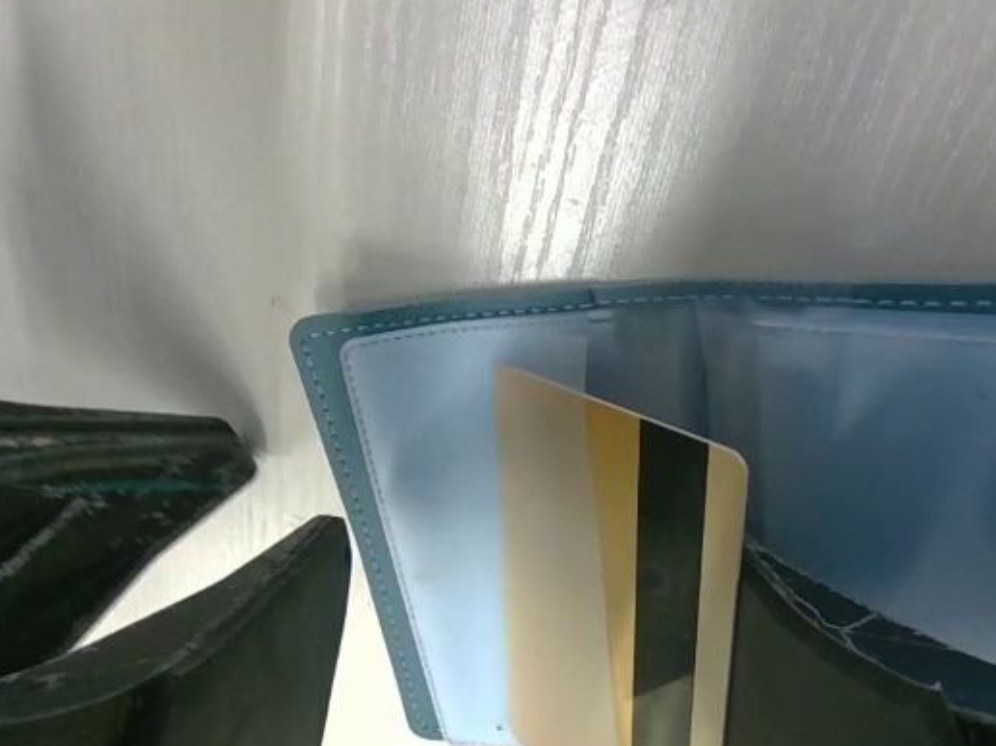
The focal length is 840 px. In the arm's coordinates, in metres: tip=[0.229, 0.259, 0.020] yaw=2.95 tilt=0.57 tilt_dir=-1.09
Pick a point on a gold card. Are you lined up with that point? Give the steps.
Gold card: pixel (623, 490)
Going straight down, the gripper lands at: (522, 523)
Gap right in the picture: about 0.020 m
Gap up in the picture: about 0.015 m
Picture right, in the arm's axes = (cos(yaw), sin(yaw)) = (cos(2.95), sin(2.95)) = (-0.982, 0.190)
Picture up, in the arm's axes = (-sin(yaw), cos(yaw)) = (-0.190, -0.982)
Move = gap right * picture right + gap up * picture up = 0.020 * (-0.982, 0.190) + 0.015 * (-0.190, -0.982) = (-0.022, -0.011) m
Target = tip + move = (0.229, 0.259) + (-0.022, -0.011) = (0.207, 0.248) m
Distance to move = sqrt((-0.022)^2 + (-0.011)^2) = 0.025 m
Lined up (within 0.02 m)? 0.025 >= 0.02, so no
